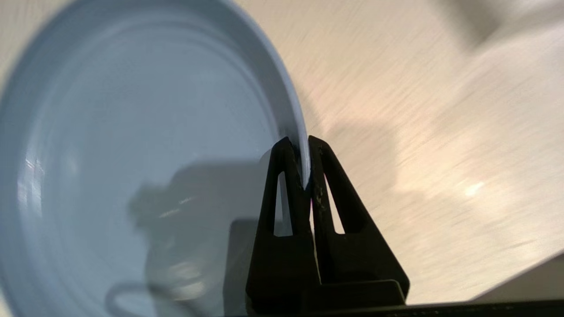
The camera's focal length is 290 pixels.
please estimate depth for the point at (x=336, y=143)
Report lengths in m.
0.212
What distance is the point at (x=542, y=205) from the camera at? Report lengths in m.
0.189
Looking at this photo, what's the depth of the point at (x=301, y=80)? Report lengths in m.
0.226
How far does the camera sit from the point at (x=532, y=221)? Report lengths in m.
0.186
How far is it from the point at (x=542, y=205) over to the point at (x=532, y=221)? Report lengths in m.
0.013
